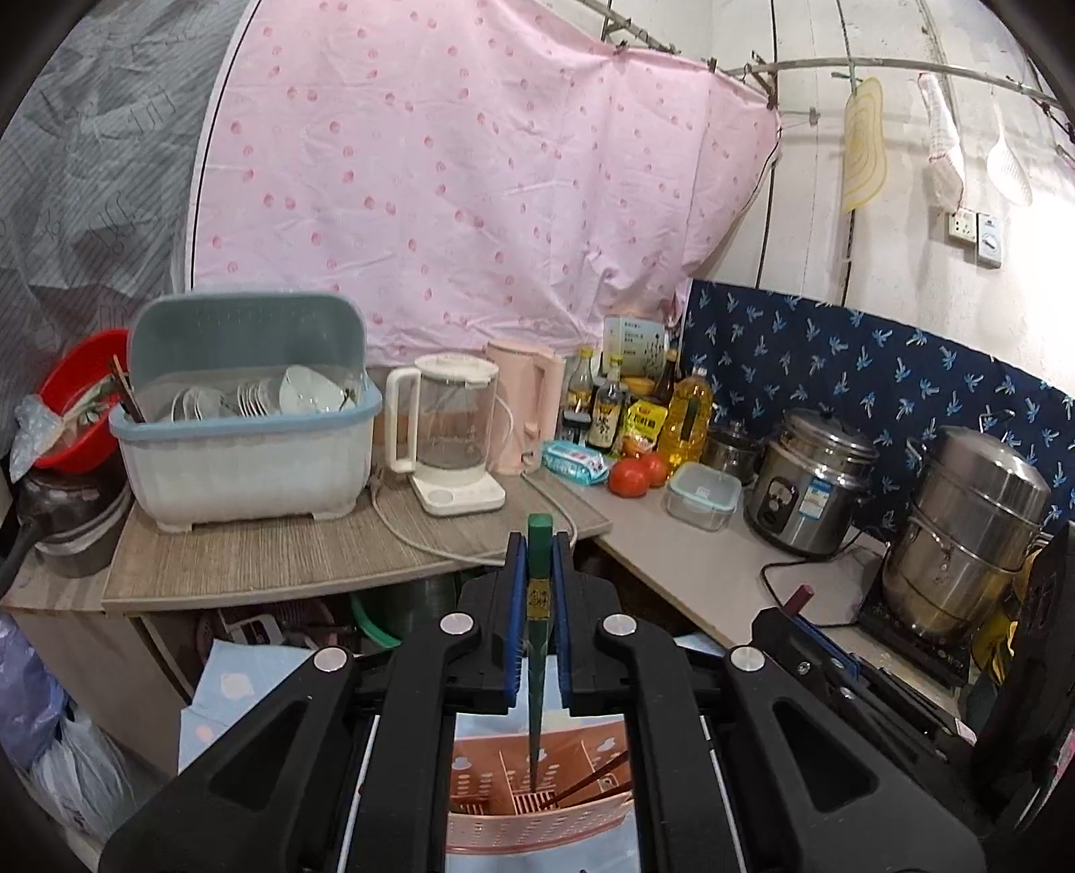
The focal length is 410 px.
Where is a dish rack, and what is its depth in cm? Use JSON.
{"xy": [270, 465], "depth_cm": 44.6}
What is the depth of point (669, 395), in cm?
105.7
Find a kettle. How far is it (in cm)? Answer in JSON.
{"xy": [531, 371], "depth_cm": 72.3}
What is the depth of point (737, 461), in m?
0.94
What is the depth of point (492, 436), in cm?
76.6
